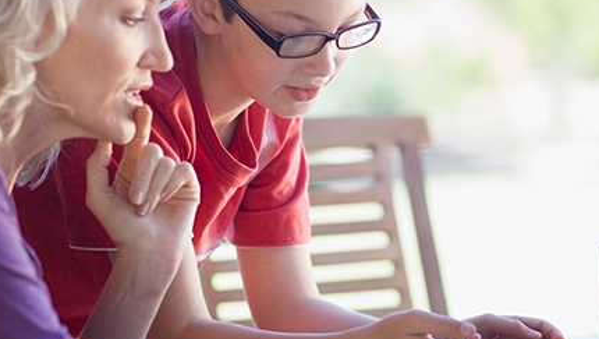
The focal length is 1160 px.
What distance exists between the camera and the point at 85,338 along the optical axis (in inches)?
53.6

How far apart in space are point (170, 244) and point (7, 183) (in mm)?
200

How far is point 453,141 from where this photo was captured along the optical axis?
12.3m

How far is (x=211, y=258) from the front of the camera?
221 centimetres

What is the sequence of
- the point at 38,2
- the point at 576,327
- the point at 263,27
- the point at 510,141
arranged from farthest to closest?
the point at 510,141 > the point at 576,327 > the point at 263,27 > the point at 38,2

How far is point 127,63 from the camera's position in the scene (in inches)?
48.9

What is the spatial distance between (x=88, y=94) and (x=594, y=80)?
12.0m

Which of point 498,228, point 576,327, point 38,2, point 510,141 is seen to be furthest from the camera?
point 510,141

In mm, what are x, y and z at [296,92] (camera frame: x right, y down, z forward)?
(-5, -103, 1569)

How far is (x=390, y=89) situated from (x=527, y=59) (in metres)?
1.63

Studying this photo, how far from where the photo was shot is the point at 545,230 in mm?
7891

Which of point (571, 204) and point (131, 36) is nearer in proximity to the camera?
point (131, 36)

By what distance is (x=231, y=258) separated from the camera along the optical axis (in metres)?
2.23

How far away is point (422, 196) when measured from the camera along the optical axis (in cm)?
236

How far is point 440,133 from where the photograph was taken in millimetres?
12455

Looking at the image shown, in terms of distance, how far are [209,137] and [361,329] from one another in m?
0.43

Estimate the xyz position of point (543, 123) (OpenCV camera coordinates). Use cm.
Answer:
(263, -50, 1242)

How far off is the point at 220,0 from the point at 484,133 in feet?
37.0

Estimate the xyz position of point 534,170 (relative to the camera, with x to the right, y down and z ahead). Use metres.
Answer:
(2.32, 0.01, 11.39)

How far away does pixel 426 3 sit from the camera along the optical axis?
42.3 feet

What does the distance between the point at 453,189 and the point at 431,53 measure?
9.18 ft

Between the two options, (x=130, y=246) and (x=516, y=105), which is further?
(x=516, y=105)
